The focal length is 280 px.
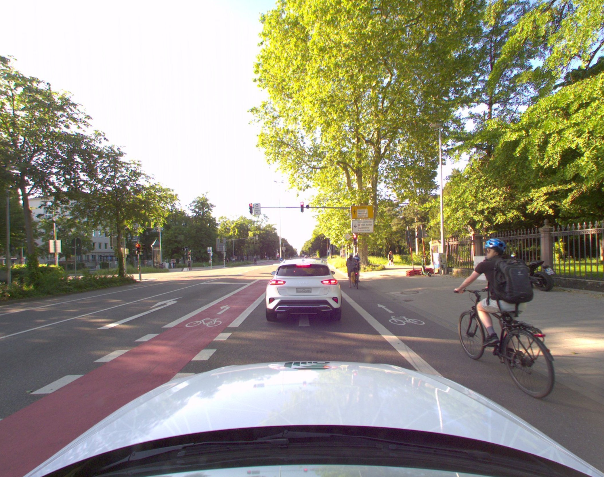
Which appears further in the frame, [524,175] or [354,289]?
[354,289]

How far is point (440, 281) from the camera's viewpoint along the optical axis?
41.1 feet

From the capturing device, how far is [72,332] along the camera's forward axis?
19.5ft

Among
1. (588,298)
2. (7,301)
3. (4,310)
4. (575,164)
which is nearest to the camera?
(588,298)

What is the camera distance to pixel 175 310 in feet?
27.2

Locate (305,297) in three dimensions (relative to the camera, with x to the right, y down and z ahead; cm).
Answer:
(7, 131, 611)

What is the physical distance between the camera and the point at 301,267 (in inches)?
255

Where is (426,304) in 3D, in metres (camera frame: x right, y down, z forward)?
(3.75, 1.98, 8.30)

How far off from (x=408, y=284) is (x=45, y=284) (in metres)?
18.2

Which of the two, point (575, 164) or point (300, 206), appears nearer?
point (575, 164)

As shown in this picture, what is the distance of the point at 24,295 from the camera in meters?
13.1

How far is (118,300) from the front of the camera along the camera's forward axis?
35.3 ft

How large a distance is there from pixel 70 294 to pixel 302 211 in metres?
15.6

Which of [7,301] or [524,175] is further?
[7,301]

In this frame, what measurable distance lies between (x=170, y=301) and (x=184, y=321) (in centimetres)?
361

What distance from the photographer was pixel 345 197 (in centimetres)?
2334

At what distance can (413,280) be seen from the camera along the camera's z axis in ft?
47.5

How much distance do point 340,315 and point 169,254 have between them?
60.4m

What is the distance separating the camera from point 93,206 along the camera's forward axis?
758 inches

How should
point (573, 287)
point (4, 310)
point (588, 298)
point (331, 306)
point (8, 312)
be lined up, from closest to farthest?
point (331, 306), point (588, 298), point (573, 287), point (8, 312), point (4, 310)

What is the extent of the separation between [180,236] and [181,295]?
53.6 m

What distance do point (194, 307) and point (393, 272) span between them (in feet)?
52.0

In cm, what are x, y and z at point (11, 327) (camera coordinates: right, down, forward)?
(-697, 213, 662)
